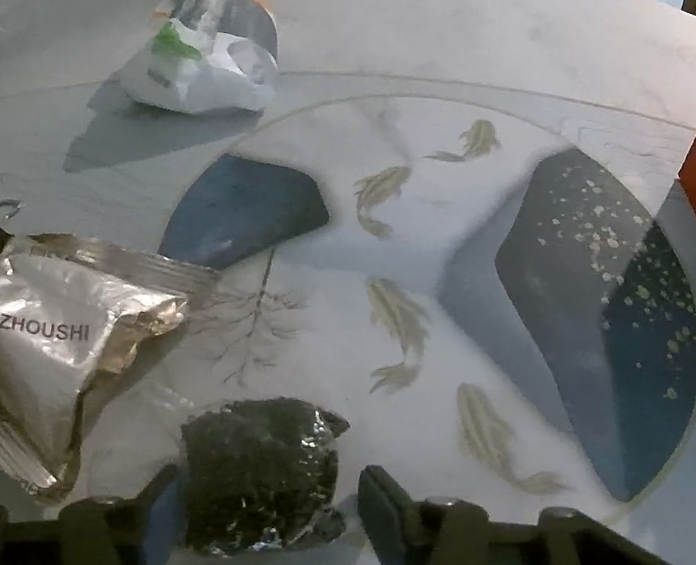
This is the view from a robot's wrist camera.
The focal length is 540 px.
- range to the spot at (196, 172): 26.1 centimetres.
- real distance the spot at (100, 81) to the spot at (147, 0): 14.8 centimetres.
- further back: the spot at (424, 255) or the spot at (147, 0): The spot at (147, 0).
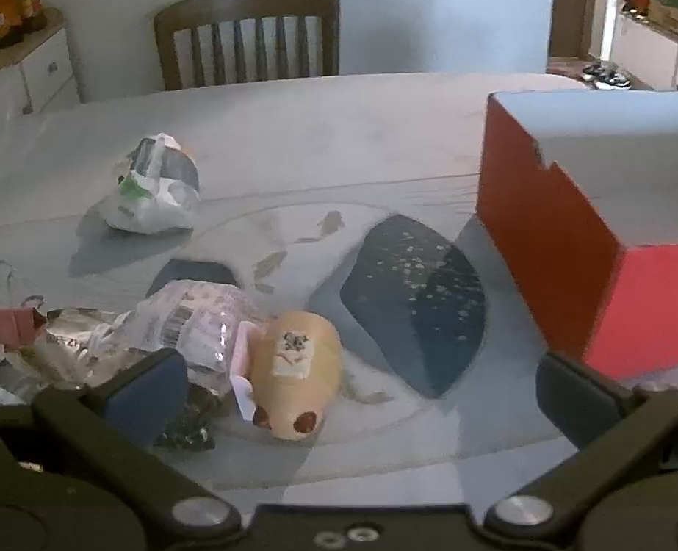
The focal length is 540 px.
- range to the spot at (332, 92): 68.6 centimetres.
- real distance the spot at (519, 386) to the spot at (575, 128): 23.5 centimetres.
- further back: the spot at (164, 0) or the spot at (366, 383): The spot at (164, 0).
